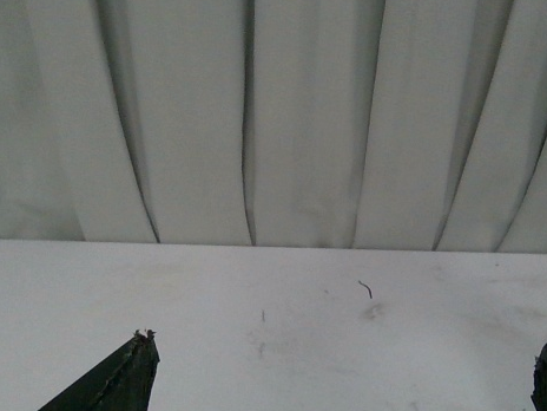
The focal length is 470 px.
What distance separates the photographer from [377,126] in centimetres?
50.9

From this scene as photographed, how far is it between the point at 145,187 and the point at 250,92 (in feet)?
0.579

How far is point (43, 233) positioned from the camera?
63.8 centimetres

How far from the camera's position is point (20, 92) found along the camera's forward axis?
1.725 ft

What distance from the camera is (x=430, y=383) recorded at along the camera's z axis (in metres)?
0.419

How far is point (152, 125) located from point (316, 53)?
192 mm

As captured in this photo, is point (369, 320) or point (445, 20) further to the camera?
point (369, 320)

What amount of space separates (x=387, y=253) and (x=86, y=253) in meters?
0.386

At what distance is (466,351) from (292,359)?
6.94 inches

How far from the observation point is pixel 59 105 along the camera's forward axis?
513mm

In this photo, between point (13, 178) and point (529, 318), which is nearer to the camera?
point (529, 318)

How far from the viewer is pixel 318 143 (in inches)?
20.67

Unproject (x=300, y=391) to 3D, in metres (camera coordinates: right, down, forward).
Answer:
(0.024, 0.167, 0.411)

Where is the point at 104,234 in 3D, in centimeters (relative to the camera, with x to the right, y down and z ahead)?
(-21.9, 3.8, 61.8)

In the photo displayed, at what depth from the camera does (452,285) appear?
550mm

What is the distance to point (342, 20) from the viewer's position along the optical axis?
453 mm

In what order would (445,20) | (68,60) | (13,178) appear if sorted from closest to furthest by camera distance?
(445,20) < (68,60) < (13,178)

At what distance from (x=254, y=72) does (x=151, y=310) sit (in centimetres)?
27.4

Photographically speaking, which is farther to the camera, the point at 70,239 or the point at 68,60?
the point at 70,239

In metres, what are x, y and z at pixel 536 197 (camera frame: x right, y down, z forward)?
(0.320, -0.010, 0.555)

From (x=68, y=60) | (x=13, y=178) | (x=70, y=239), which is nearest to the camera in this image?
(x=68, y=60)

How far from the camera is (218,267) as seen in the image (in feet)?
1.900

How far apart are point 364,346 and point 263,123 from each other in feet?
0.841
